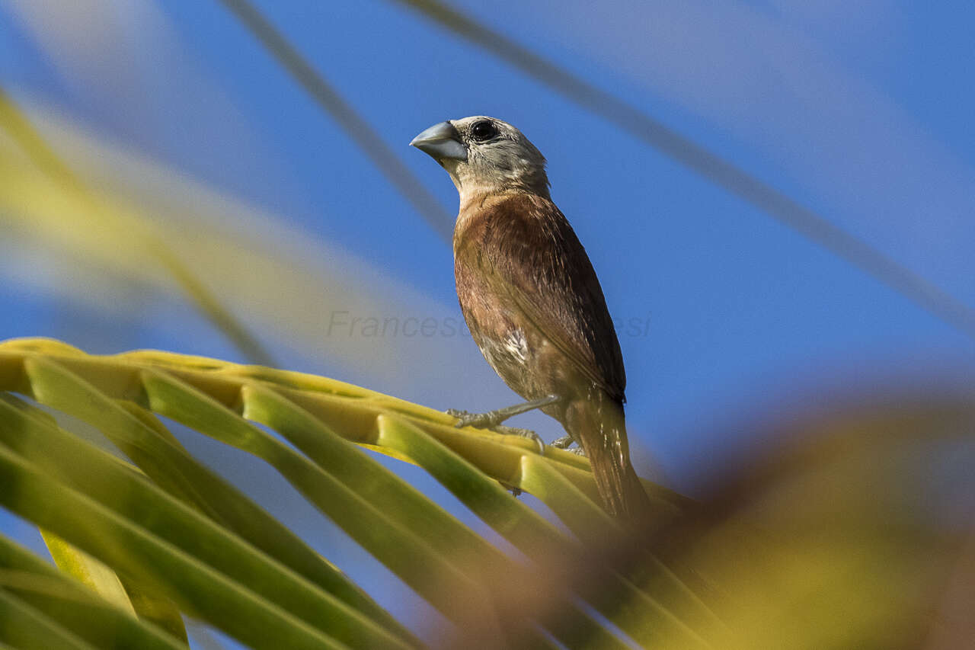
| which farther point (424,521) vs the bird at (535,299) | The bird at (535,299) |
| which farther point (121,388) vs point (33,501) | Point (121,388) |
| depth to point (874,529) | 0.19 m |
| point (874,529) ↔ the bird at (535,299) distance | 0.15 m |
